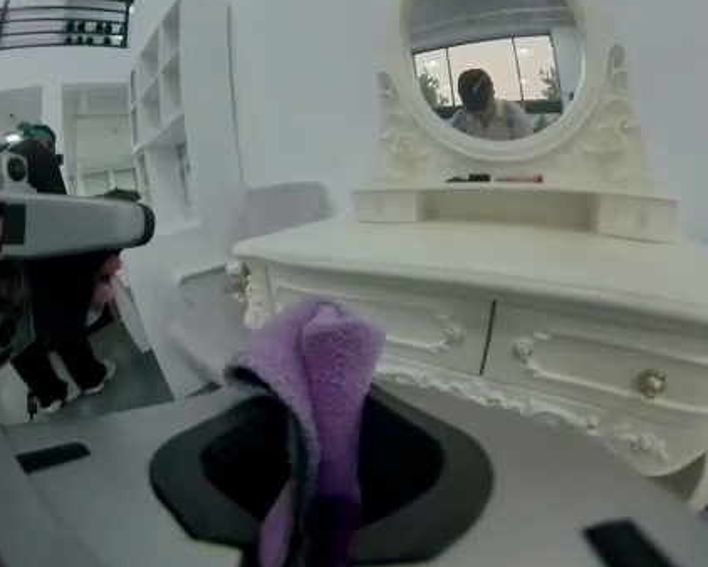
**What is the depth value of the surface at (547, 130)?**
43.5 centimetres

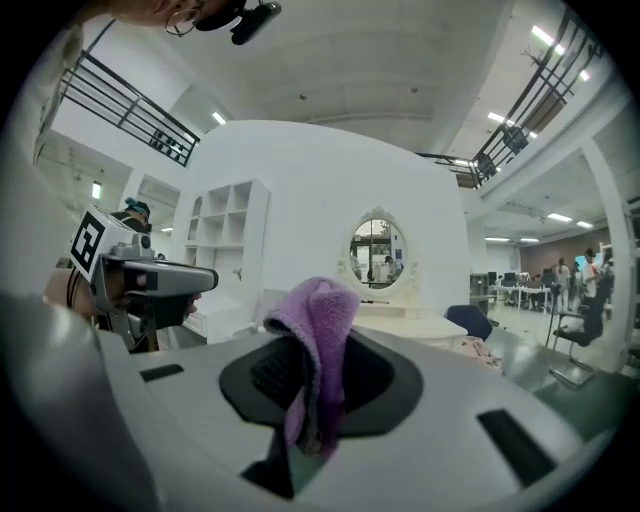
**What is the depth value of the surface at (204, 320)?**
80.3 centimetres

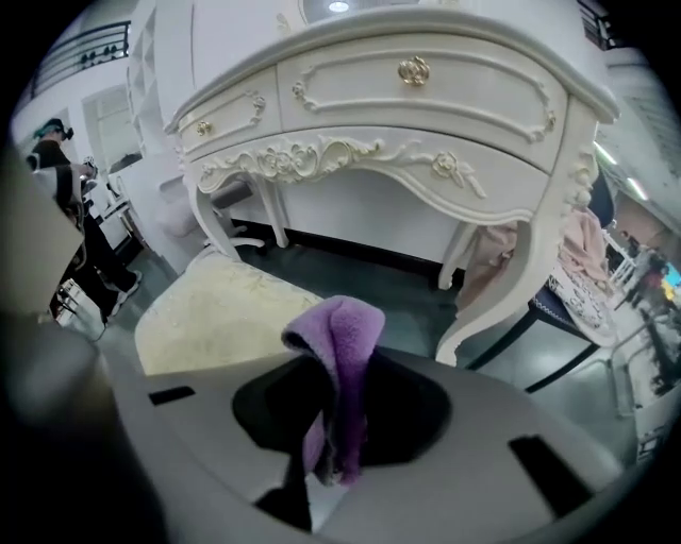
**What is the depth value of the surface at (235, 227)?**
99.6 centimetres

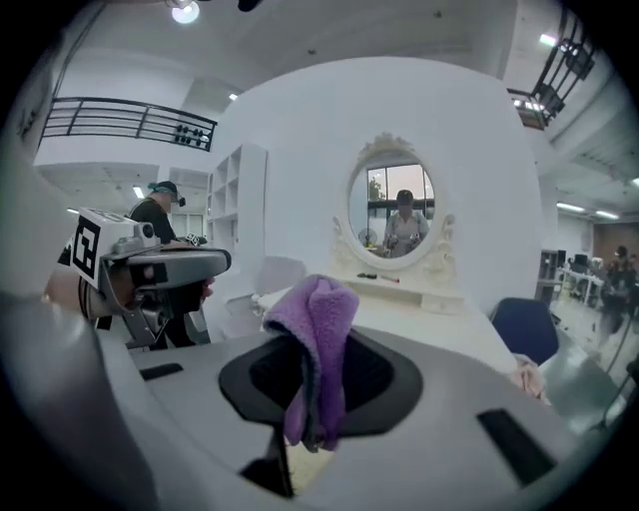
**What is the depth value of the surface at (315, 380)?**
8.4 centimetres

